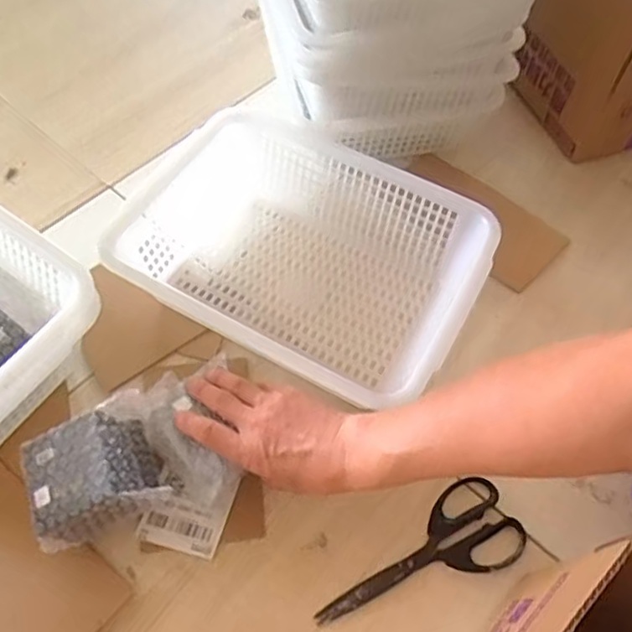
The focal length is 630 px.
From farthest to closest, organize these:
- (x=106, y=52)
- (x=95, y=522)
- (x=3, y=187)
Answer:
(x=106, y=52)
(x=3, y=187)
(x=95, y=522)

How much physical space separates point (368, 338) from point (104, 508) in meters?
0.32

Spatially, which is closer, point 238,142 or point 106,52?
point 238,142

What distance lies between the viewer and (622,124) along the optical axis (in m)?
0.80

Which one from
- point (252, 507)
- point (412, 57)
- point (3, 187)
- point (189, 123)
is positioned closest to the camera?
point (252, 507)

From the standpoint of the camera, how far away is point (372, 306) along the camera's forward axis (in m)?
0.71

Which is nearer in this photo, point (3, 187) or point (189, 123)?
point (3, 187)

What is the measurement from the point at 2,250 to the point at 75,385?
0.15 metres

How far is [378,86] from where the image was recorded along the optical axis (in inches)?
27.07

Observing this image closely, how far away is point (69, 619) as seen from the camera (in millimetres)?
538

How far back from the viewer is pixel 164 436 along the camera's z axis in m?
0.57

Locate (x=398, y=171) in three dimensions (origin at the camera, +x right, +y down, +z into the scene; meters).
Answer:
(0.089, -0.156, 0.675)

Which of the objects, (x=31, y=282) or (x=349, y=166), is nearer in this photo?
(x=31, y=282)

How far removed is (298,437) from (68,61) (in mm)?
794

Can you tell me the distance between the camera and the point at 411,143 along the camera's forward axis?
0.81 meters

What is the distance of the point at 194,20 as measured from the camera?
1.01 metres

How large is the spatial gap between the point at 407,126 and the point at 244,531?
491 mm

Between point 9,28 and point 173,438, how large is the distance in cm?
82.0

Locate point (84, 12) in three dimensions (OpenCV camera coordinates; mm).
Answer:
(-390, -510, 1053)

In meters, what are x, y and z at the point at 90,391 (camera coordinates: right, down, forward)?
(-0.236, 0.079, 0.655)

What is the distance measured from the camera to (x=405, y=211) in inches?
27.53

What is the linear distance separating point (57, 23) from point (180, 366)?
71.8 centimetres

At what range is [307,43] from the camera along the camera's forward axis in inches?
25.89
